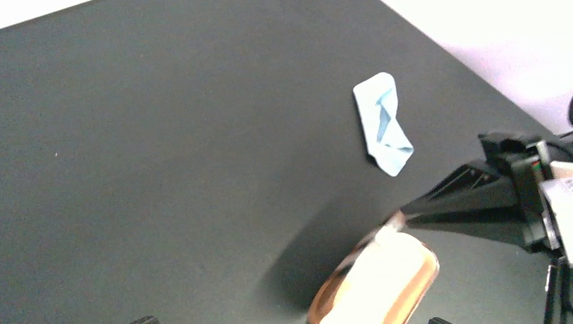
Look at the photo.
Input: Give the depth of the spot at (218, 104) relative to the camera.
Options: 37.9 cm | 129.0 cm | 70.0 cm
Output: 37.9 cm
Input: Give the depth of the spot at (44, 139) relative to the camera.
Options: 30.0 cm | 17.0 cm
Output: 30.0 cm
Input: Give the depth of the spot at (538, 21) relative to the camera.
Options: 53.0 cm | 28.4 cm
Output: 53.0 cm
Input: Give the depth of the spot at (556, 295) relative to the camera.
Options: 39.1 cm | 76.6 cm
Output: 39.1 cm
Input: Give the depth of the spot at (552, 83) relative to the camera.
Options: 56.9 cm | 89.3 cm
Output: 56.9 cm
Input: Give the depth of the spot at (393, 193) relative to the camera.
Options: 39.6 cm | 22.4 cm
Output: 39.6 cm
